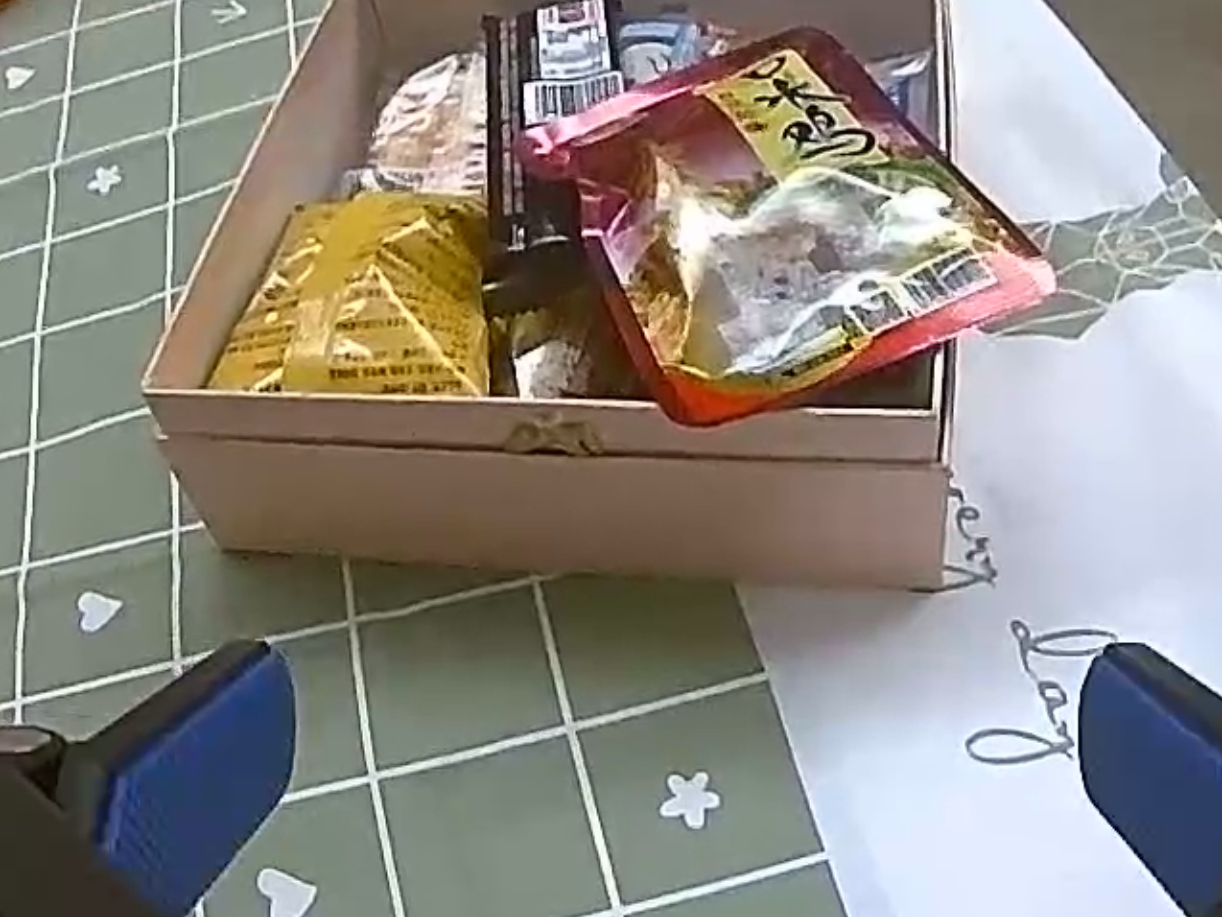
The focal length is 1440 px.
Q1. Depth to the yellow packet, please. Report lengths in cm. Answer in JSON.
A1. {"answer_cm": 36.8}

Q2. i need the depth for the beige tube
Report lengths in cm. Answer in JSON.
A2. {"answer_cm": null}

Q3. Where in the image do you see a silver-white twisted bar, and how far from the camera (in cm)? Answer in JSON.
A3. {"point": null, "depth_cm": null}

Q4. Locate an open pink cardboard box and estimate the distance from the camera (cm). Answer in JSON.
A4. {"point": [568, 497], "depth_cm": 34.9}

